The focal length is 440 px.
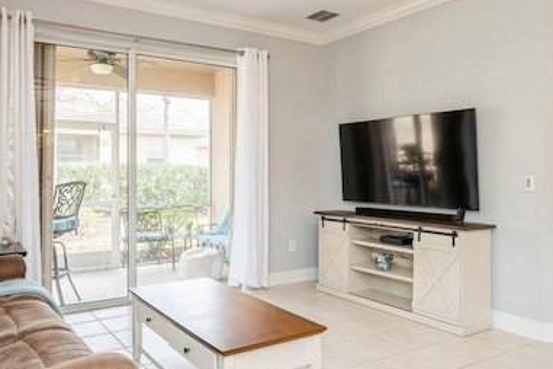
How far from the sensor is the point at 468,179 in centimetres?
393

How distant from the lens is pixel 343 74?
5126 mm

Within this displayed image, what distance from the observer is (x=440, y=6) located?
419cm

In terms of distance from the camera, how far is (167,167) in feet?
14.4

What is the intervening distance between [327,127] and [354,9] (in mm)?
1343

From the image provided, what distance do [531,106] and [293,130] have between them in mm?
2267

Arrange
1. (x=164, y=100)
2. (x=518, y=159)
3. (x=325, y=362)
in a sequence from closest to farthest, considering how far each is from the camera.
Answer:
(x=325, y=362), (x=518, y=159), (x=164, y=100)

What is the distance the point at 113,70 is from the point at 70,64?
0.40m

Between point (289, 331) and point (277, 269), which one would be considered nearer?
point (289, 331)

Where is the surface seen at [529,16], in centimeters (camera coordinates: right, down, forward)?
(187, -127, 364)

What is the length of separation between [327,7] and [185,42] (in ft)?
4.73

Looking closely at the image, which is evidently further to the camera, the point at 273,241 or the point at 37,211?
the point at 273,241

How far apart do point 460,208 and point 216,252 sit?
2.43 m

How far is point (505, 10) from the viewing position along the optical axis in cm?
377

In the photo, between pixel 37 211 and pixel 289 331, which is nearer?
pixel 289 331

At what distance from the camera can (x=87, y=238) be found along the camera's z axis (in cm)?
394

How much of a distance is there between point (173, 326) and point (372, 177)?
9.52ft

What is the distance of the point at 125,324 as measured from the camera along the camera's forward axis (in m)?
3.50

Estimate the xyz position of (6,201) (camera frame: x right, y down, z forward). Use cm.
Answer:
(-214, 13, 323)

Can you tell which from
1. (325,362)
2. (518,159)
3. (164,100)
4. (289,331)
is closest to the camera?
(289,331)

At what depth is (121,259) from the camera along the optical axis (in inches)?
161

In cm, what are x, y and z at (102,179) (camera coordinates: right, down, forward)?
(-165, -5, 397)

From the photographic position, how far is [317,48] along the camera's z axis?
5.31m
